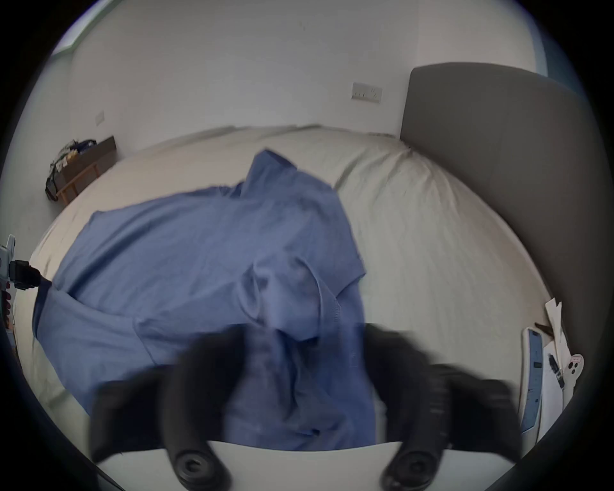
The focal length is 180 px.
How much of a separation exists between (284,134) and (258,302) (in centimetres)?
77.1

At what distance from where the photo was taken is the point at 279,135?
69.9 cm

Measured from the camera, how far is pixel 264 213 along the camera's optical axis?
0.26m

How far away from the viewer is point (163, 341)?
14.0 centimetres

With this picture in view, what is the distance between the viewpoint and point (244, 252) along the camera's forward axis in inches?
7.94

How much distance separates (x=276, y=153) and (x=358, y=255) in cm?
29.3

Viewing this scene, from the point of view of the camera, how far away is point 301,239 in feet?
0.69

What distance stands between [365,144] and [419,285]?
680mm

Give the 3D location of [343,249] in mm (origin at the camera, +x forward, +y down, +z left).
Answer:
(195, 3, -40)

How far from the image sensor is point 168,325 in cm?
14.0

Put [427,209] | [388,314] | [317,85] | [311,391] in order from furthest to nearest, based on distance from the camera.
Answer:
[317,85] → [427,209] → [388,314] → [311,391]

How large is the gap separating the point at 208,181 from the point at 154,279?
0.876 feet

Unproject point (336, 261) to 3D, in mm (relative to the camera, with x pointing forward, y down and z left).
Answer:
(185, 16, -30)

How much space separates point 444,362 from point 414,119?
1077 mm

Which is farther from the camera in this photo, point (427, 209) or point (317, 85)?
point (317, 85)

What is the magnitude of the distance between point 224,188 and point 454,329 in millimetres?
415

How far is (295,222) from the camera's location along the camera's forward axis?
23.6 centimetres

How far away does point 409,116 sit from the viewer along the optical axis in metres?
0.74

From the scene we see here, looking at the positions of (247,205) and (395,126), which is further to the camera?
(395,126)

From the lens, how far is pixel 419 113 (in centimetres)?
64.7

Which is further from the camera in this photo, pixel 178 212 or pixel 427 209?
pixel 427 209

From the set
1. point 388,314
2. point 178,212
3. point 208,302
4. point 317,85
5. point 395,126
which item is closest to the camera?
point 388,314

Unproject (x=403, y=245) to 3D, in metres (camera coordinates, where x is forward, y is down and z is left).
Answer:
(0.232, -0.001, -0.135)
